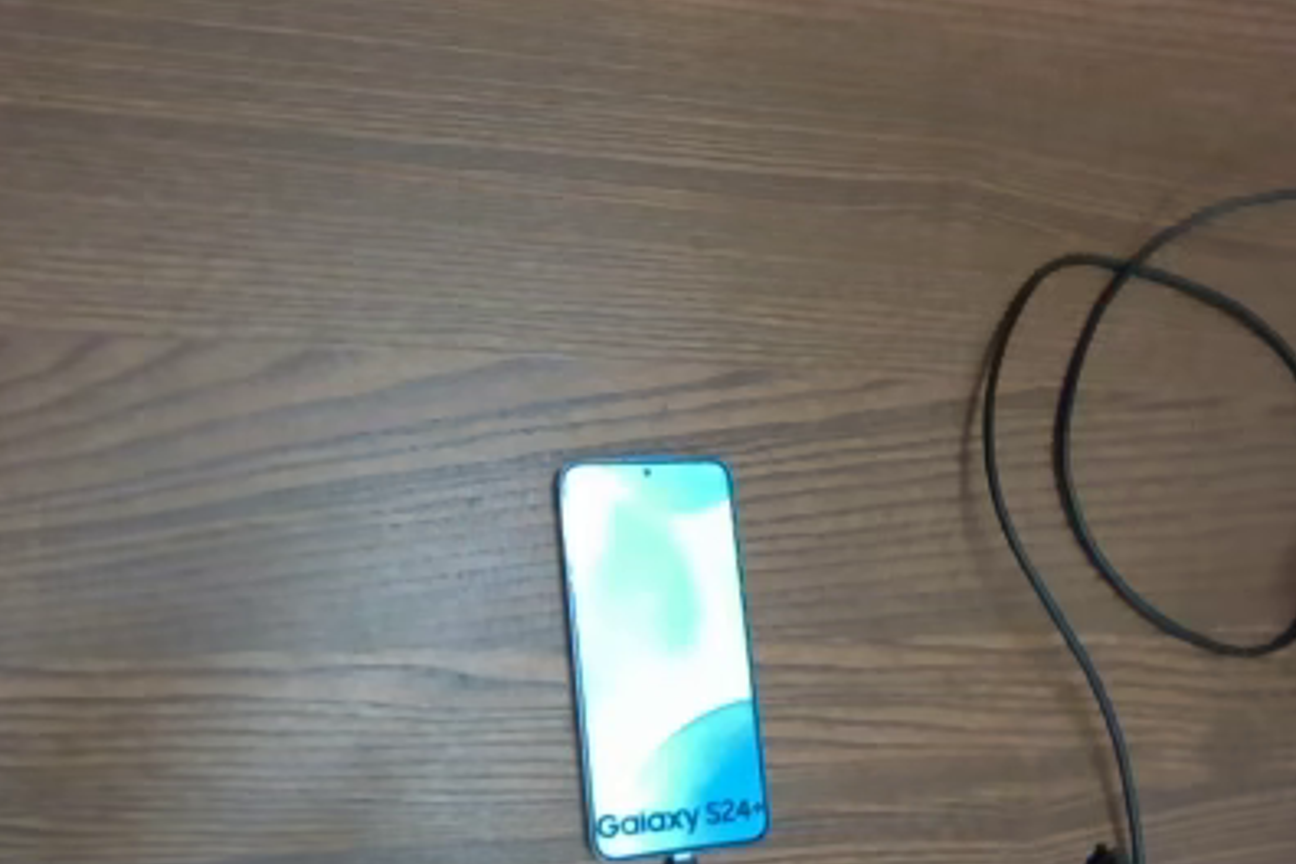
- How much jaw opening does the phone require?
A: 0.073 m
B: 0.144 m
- A
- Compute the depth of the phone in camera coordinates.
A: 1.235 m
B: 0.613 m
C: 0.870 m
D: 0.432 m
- D
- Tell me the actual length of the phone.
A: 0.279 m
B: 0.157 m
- B
